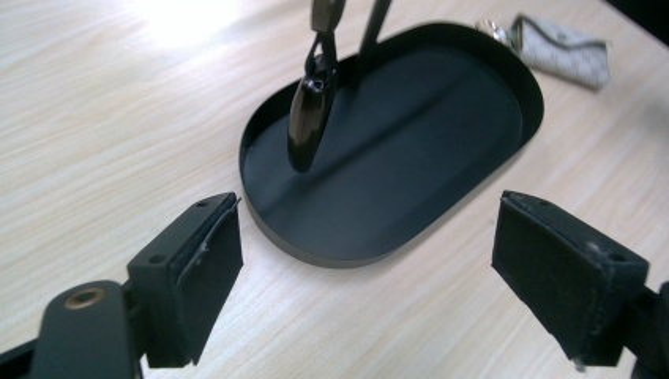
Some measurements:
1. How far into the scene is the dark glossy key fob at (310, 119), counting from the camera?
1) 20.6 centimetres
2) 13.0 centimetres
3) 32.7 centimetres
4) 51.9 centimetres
1
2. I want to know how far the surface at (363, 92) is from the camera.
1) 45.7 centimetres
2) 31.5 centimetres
2
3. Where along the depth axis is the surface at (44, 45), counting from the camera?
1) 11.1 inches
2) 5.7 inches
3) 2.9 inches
1
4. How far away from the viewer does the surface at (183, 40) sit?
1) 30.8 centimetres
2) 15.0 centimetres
1
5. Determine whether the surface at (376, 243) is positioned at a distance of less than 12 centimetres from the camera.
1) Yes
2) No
2
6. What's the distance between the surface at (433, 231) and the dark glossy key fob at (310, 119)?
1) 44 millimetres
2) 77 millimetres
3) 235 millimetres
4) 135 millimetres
4
